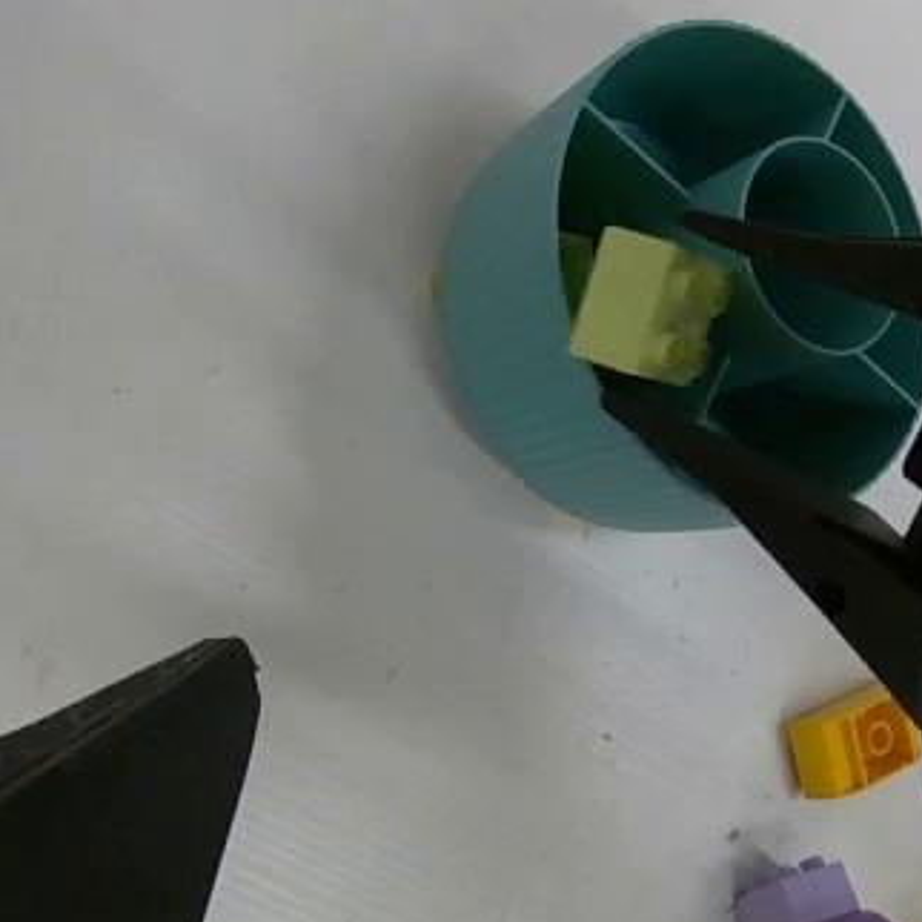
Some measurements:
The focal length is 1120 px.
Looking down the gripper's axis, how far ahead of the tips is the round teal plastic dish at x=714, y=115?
0.269 m in the pointing direction.
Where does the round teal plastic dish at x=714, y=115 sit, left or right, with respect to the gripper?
Right, I think.
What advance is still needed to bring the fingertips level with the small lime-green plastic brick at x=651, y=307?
0.129 m or so.
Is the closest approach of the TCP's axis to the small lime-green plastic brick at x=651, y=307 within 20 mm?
nope
